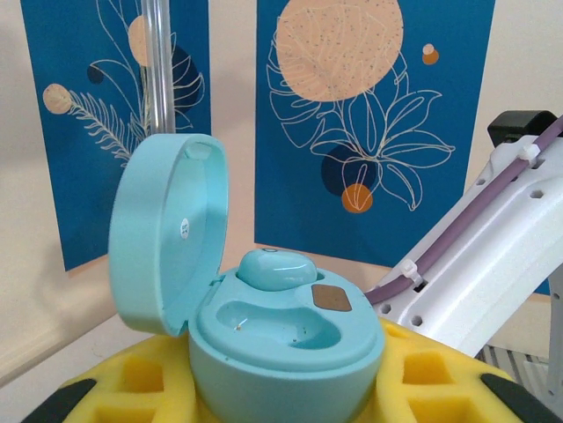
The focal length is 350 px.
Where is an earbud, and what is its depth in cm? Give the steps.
Pixel: (268, 269)
Edges: (239, 266), (317, 275)
Size in pixels = sqrt((317 - 239)**2 + (275 - 266)**2) = 79 px
True size ~ 2.0 cm
Depth = focal length * true size / size in pixels = 350 * 2.0 / 79 = 8.9 cm
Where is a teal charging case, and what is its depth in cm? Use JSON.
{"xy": [286, 337], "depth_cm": 7.0}
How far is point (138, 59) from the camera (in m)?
0.740
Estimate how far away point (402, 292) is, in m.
0.189
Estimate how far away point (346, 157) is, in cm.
68.2
